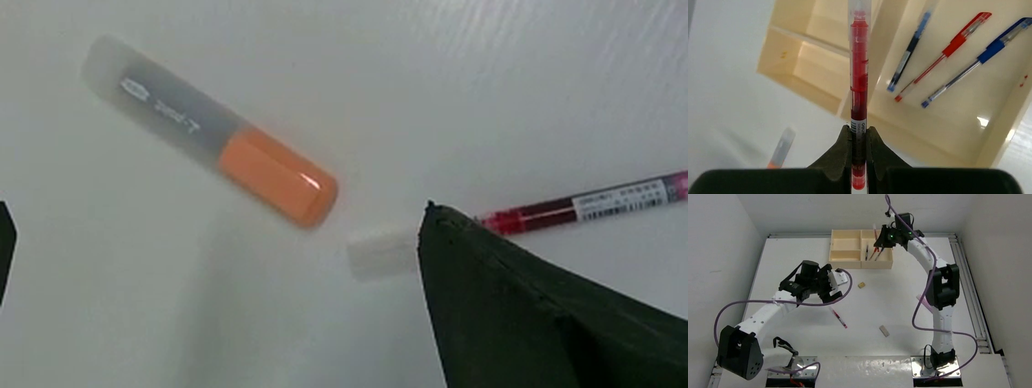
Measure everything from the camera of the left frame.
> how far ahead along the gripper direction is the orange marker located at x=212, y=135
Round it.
About 0.11 metres, forward only.
